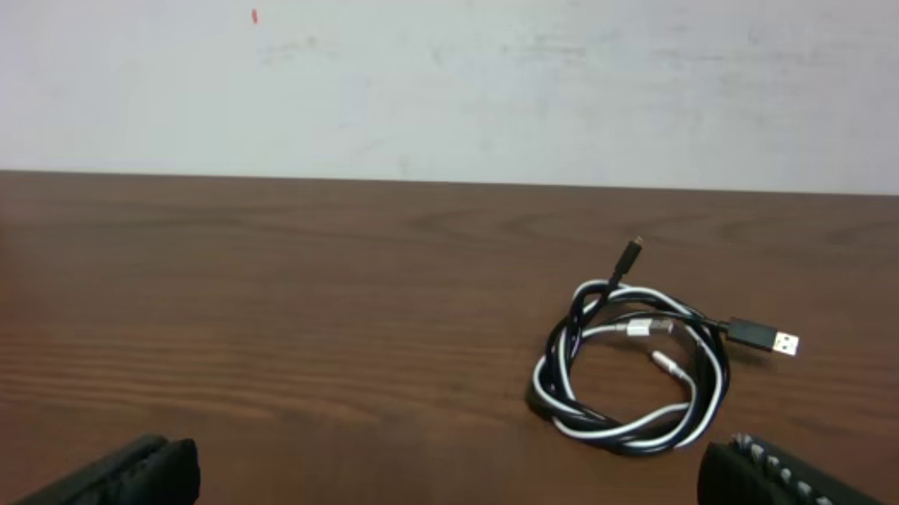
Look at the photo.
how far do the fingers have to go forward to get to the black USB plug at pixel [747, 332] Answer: 22.3 cm.
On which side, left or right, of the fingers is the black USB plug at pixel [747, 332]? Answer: Right.
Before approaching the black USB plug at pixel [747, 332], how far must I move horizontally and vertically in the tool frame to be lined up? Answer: Right: 18.4 cm, down: 11.5 cm.
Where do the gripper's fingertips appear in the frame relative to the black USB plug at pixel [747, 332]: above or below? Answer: Below.
